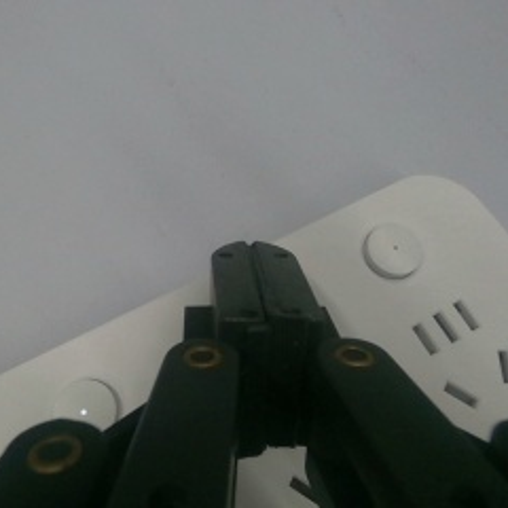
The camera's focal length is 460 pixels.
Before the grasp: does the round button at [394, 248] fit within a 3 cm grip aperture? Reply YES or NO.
YES
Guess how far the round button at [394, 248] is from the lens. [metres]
0.114 m
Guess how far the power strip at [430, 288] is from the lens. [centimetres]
11.1 cm
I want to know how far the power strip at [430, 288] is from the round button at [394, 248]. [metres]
0.013 m
